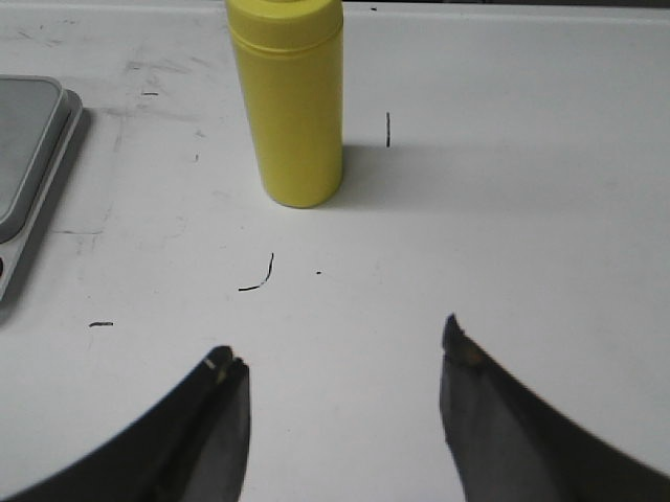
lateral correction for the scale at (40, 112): left
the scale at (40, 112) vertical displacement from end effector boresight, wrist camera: up 2.3 cm
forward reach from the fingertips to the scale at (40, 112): 29.6 cm
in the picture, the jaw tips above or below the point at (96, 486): above
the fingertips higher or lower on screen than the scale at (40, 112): lower
